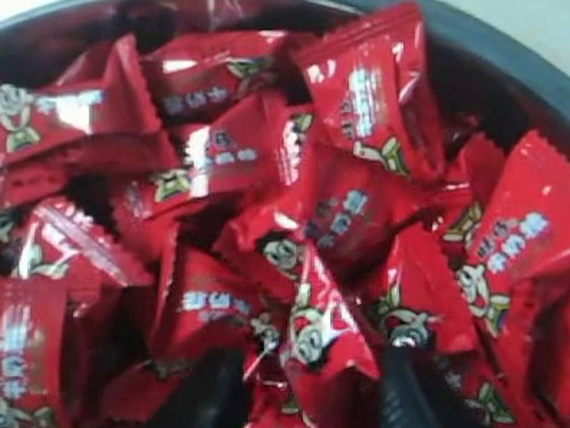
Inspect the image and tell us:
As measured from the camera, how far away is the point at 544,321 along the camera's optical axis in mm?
138

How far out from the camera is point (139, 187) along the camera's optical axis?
0.152 metres

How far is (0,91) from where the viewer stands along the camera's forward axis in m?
0.149

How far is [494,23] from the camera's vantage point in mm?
176

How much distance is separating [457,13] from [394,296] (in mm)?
57

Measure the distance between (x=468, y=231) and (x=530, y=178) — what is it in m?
0.017

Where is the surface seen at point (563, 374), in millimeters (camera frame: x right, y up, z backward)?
(55, -32, -138)

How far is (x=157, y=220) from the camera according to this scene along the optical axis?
151 mm

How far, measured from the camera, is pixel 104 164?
14.8cm

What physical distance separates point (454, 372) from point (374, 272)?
2.7 centimetres

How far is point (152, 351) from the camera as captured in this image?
0.486 feet

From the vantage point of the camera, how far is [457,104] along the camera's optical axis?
0.151m

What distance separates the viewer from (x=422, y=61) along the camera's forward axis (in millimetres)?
136

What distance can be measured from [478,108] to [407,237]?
3.3 centimetres

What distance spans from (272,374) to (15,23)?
91 millimetres

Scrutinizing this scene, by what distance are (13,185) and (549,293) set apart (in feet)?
0.365

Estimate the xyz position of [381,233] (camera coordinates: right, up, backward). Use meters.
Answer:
(0.020, -0.004, -0.144)

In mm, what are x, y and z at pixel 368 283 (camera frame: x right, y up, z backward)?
(17, -14, -144)
